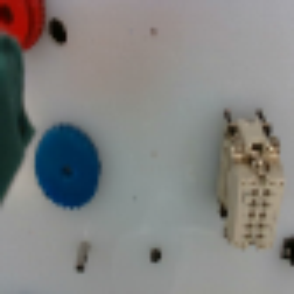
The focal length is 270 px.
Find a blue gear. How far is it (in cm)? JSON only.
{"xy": [68, 162], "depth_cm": 29.0}
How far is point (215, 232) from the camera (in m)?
0.310
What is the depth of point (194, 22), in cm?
23.3
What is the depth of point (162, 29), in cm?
23.7
